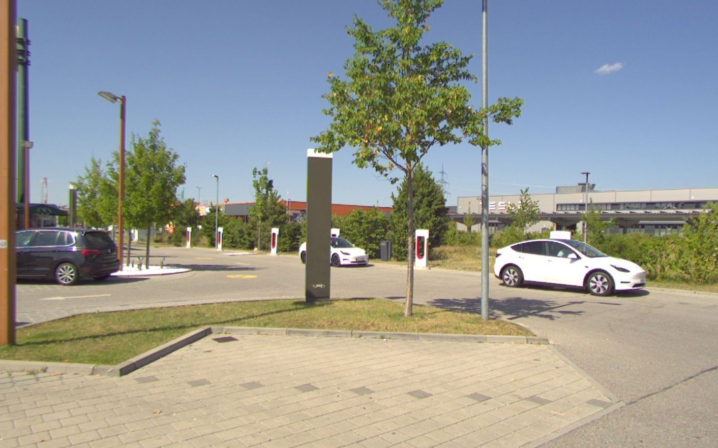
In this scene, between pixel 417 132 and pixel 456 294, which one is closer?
pixel 417 132

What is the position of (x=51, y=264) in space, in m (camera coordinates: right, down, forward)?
(-8.40, 1.06, 13.73)

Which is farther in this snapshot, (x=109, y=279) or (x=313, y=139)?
(x=109, y=279)

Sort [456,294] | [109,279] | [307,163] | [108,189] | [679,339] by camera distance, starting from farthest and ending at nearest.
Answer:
[108,189]
[109,279]
[456,294]
[307,163]
[679,339]

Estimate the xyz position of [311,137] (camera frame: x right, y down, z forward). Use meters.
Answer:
(-0.80, -1.39, 8.52)

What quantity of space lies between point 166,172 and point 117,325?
1108cm

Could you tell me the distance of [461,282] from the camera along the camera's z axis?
57.7ft

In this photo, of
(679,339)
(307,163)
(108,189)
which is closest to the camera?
(679,339)

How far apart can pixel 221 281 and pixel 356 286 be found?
417 cm

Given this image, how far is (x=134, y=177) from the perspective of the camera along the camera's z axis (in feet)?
64.1

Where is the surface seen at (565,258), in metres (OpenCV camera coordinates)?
(6.37, 1.02, 15.60)

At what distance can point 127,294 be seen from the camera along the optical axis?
11866mm

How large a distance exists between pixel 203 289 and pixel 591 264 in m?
11.1

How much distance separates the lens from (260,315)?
8802 mm

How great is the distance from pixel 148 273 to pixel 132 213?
2.27 m

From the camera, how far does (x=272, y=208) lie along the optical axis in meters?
48.2

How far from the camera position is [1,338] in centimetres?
598

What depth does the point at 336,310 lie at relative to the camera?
370 inches

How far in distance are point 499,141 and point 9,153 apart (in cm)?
647

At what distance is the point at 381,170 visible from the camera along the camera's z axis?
28.7 feet

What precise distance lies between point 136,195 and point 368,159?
454 inches

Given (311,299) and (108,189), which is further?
(108,189)

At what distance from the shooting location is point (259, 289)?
1307cm
